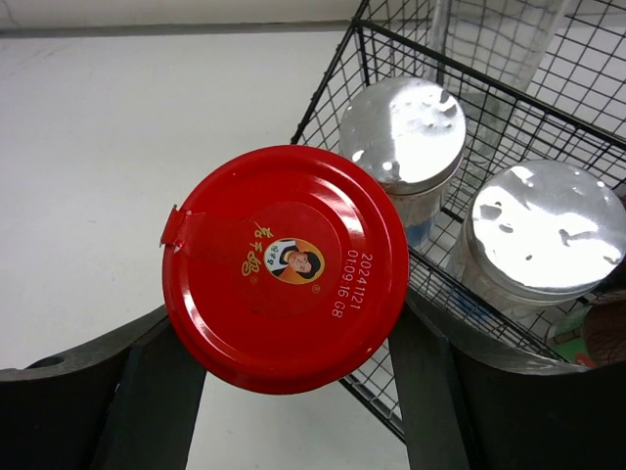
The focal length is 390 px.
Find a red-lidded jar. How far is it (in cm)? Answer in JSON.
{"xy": [286, 257], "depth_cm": 10.1}
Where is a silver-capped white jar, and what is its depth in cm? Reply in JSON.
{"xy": [542, 235], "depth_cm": 14.7}
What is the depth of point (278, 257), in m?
0.102
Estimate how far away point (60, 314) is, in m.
0.403
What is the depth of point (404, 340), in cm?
11.6
